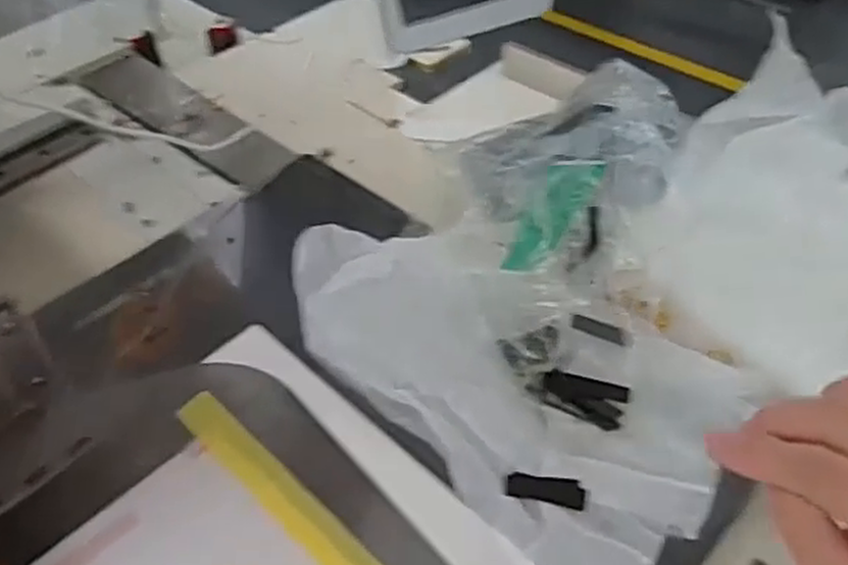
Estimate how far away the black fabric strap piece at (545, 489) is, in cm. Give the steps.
Endpoints: (505, 480), (586, 497)
True size ≈ 4.9 cm
Size in the image = √((586 − 505)² + (497 − 480)²) = 83 px
Focal length ≈ 810 px
Distance from the camera = focal length × true size ÷ size in the image = 810 × 4.9 ÷ 83 = 47.8 cm
